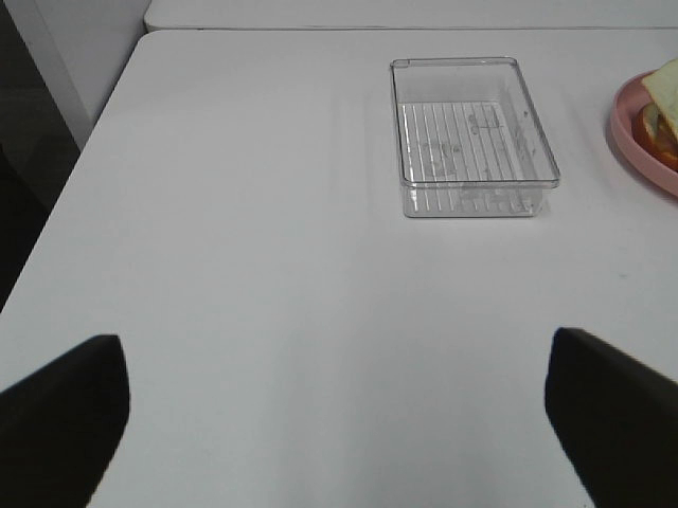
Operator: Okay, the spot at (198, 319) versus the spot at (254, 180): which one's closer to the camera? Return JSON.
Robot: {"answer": "spot at (198, 319)"}
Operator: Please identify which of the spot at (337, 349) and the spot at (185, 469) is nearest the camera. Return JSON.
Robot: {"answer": "spot at (185, 469)"}
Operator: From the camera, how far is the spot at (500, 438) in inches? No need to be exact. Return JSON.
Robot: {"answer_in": 14}
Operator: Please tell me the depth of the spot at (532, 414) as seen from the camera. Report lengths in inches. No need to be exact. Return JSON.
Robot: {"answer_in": 14}
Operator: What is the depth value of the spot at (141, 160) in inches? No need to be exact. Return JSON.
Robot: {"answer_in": 21}
